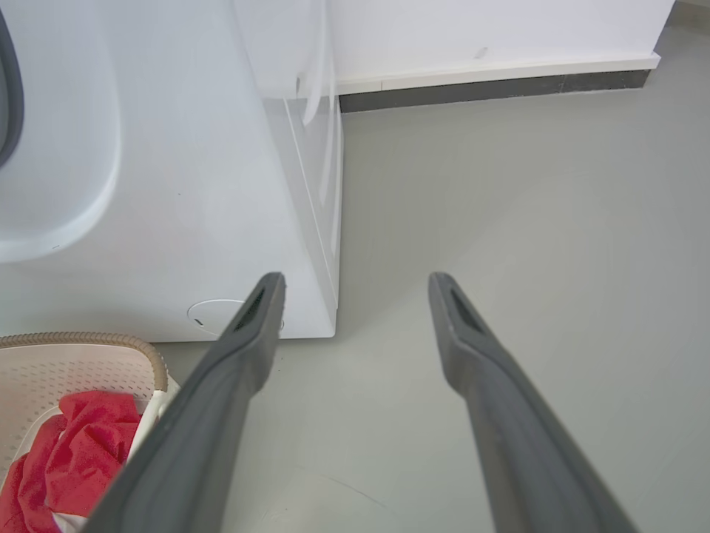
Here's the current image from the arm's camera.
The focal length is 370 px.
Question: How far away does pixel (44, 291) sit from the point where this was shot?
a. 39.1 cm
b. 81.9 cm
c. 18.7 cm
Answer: a

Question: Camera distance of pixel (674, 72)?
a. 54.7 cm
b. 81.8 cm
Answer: b

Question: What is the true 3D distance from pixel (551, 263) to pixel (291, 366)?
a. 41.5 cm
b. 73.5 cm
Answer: a

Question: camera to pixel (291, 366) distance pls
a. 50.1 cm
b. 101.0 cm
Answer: a

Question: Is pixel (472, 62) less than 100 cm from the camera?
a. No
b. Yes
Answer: b

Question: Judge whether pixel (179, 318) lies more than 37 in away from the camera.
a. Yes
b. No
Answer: b

